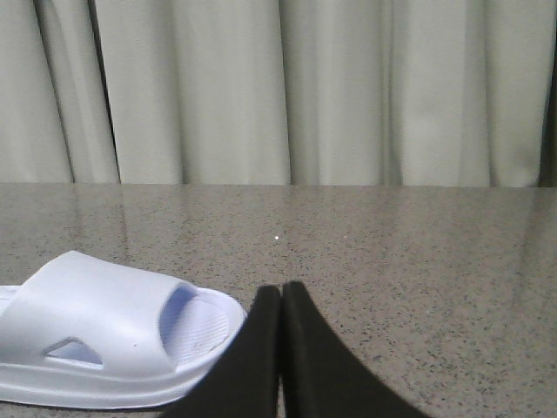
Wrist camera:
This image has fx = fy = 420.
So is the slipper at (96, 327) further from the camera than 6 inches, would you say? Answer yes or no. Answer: Yes
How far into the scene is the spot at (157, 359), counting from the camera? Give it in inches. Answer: 8.8 inches
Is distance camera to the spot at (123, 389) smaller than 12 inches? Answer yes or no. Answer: Yes
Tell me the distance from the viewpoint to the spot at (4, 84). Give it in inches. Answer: 25.0 inches
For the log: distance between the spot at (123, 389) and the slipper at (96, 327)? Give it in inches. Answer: 1.4 inches
